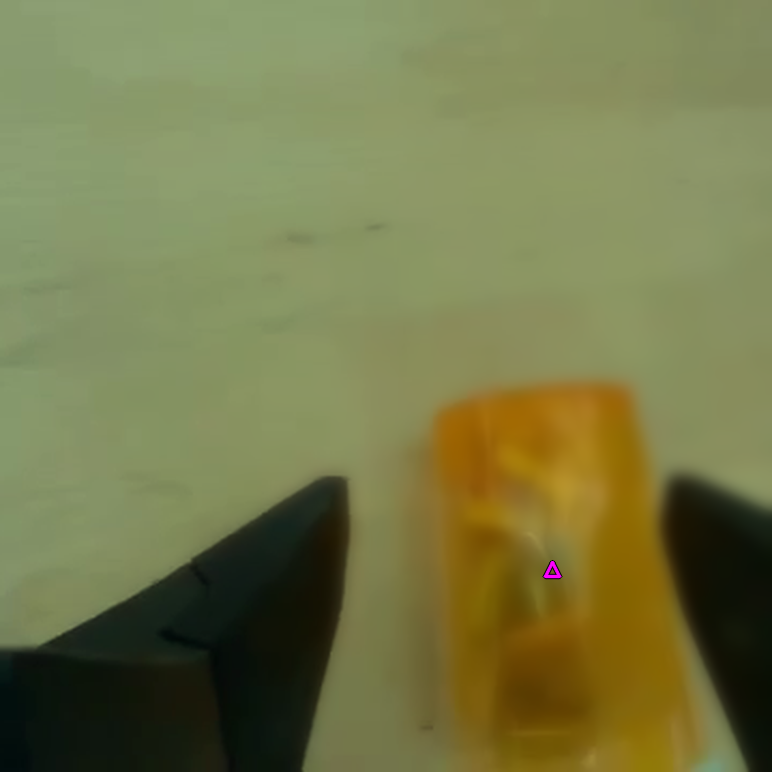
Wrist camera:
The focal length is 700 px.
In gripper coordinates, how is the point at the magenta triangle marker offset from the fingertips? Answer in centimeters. right 0.6 cm, down 0.3 cm, back 1.0 cm
